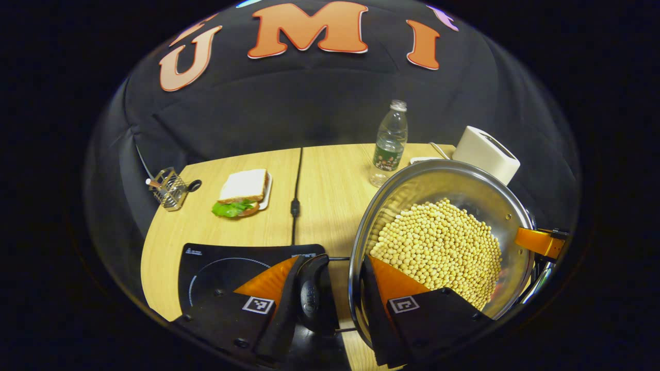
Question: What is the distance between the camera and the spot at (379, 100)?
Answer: Roughly 397 mm

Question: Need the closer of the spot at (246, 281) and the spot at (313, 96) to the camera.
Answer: The spot at (246, 281)

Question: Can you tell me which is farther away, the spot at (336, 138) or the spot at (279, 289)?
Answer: The spot at (336, 138)

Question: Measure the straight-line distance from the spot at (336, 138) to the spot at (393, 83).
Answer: Roughly 273 mm

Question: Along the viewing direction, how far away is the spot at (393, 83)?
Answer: Roughly 352 mm

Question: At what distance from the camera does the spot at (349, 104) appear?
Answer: Roughly 404 mm

